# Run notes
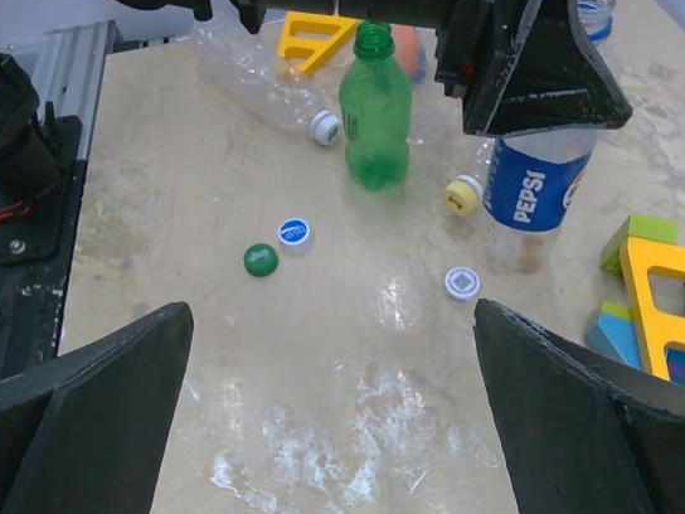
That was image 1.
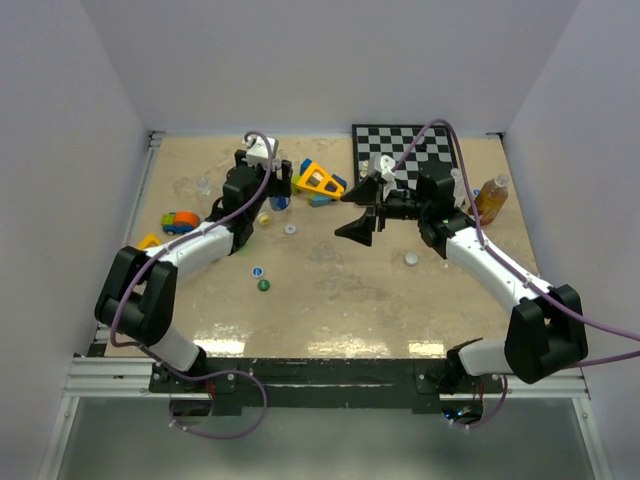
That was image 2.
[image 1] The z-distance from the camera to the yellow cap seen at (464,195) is 417 millimetres.
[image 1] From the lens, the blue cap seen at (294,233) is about 445 millimetres away.
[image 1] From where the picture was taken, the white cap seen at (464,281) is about 411 millimetres away.
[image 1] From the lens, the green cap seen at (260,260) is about 435 millimetres away.
